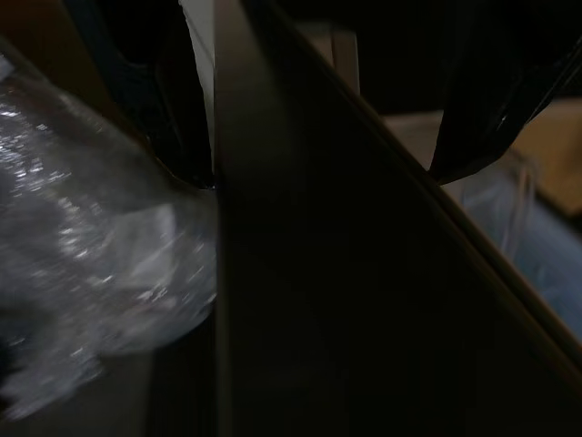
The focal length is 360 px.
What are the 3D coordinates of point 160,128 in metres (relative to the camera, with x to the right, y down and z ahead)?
(-0.027, -0.021, 0.075)

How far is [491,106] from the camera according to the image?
2.97 inches

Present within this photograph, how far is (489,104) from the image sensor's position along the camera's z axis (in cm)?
7.6

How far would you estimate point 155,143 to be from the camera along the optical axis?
7.9cm

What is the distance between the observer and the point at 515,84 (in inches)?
2.71

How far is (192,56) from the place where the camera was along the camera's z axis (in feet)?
0.253

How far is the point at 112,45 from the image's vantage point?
6.0cm

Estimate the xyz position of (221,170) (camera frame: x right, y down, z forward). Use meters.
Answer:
(-0.019, -0.016, 0.101)

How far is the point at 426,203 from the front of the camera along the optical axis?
89mm

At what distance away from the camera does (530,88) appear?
68 mm

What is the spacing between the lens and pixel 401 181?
0.305 ft
